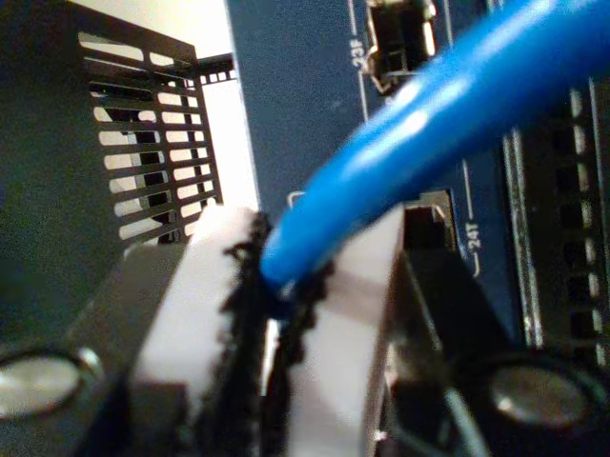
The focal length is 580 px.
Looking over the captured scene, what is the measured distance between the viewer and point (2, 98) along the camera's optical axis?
0.277m

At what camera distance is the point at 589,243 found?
0.308 feet

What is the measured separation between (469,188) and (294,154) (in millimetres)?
33

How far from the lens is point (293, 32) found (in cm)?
10.8

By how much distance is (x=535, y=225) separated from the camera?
94mm

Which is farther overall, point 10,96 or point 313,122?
point 10,96

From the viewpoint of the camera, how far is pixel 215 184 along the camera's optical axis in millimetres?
543

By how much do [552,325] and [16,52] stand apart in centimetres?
28.7

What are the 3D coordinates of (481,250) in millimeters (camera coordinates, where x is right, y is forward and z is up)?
(32, 108, -5)

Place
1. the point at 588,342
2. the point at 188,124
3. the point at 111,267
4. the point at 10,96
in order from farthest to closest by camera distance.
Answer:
1. the point at 188,124
2. the point at 111,267
3. the point at 10,96
4. the point at 588,342

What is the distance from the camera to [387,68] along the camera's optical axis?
105 mm

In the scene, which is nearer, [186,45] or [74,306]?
[74,306]

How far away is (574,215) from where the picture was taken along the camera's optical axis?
94 millimetres

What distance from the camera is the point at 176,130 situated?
47.1 cm

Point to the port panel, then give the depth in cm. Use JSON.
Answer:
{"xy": [295, 114], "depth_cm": 11.0}

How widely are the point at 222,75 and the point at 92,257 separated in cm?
52.9

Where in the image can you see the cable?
(429, 105)

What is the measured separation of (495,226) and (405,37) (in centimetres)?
3.8

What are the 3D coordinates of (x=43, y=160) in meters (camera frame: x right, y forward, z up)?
(-0.138, 0.300, 0.034)
